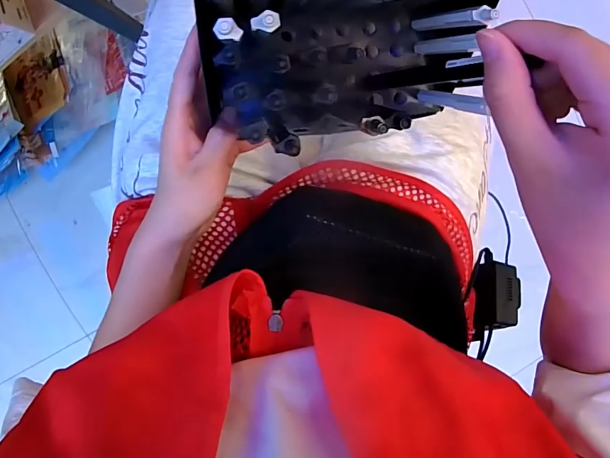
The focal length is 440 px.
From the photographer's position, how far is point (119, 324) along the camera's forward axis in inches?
12.56

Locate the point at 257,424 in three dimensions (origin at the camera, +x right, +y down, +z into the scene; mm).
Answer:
(-26, 104, 216)

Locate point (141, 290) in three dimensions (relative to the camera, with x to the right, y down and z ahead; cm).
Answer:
(-12.4, 4.7, 31.3)

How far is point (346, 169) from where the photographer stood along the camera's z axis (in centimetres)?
39.4

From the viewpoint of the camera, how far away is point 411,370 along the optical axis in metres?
0.234

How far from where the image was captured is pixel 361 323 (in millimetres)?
250

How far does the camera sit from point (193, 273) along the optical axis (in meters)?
0.385

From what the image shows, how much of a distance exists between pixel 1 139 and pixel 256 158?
66.6 centimetres

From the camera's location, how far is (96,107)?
2.662ft

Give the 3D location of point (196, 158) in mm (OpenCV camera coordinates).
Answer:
(-70, -44, 272)

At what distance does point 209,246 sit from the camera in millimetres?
394

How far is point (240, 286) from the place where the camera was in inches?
10.76

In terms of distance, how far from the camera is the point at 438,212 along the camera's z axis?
1.342 ft
